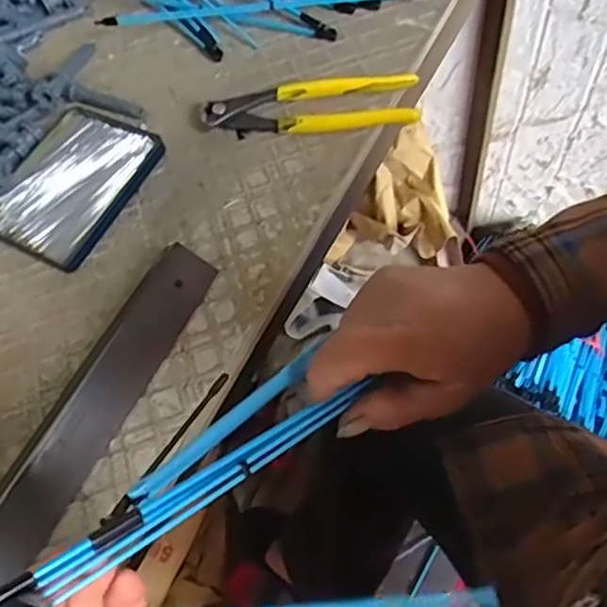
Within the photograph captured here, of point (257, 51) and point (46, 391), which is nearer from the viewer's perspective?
point (46, 391)

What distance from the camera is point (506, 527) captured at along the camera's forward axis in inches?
20.27

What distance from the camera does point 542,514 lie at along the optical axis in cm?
50.3

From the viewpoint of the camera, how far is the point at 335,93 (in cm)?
50.6

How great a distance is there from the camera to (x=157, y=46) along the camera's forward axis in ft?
1.836

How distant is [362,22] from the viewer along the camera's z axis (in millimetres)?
541

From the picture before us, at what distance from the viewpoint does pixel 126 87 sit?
540mm

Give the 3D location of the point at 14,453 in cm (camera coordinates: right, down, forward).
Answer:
(-17.9, 9.3, 39.8)

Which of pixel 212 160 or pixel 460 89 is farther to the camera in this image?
pixel 460 89

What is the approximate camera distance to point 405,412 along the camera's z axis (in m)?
0.306

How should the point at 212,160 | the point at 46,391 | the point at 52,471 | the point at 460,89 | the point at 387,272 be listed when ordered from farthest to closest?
the point at 460,89
the point at 212,160
the point at 46,391
the point at 52,471
the point at 387,272

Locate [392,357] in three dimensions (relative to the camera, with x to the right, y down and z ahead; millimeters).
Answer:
(39, 24, 282)

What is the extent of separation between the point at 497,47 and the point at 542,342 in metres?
0.650

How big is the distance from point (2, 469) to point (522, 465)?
0.388 m

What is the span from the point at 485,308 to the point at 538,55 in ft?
2.150

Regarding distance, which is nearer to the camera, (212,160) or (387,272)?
(387,272)

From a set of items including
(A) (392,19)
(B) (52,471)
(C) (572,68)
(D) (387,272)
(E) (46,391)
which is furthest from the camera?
(C) (572,68)

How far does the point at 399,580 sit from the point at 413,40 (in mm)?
805

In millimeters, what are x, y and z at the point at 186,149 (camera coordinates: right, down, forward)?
(-91, -120, 499)

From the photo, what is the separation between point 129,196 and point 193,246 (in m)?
0.072

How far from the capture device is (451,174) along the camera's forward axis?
1.098 metres

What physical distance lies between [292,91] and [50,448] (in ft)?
1.029

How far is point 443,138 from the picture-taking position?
1044 millimetres
